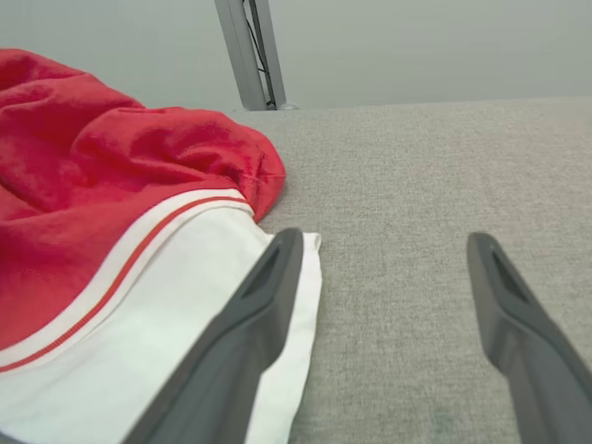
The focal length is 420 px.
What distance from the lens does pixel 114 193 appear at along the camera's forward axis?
0.240 metres

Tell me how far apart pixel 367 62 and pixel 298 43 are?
10.5 centimetres

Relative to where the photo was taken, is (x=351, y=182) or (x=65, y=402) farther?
(x=351, y=182)

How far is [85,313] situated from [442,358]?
0.495ft

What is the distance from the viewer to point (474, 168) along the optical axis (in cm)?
25.2

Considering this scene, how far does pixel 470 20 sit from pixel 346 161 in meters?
0.437

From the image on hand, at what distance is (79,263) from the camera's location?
208 mm

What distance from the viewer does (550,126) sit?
0.950 feet

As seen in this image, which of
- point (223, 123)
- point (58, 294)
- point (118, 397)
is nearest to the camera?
point (118, 397)

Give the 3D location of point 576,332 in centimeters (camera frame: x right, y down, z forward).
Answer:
(11.2, 4.5, 14.9)

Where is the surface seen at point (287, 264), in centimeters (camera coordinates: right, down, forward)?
(-0.2, 0.9, 9.4)

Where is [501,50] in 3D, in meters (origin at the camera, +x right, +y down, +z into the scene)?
(0.306, -0.261, 0.582)

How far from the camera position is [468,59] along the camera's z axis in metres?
0.600

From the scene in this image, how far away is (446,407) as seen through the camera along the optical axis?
0.459 feet

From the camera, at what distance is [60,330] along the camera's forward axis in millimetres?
196

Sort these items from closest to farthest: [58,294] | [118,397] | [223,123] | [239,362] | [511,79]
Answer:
1. [239,362]
2. [118,397]
3. [58,294]
4. [223,123]
5. [511,79]

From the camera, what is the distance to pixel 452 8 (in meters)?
0.563

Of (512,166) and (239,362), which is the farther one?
(512,166)

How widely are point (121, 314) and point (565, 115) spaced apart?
1.087 ft

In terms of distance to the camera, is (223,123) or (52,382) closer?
(52,382)

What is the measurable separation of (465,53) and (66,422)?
0.637 meters

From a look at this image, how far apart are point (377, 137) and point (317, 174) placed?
68 mm

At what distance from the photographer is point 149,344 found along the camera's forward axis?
176mm
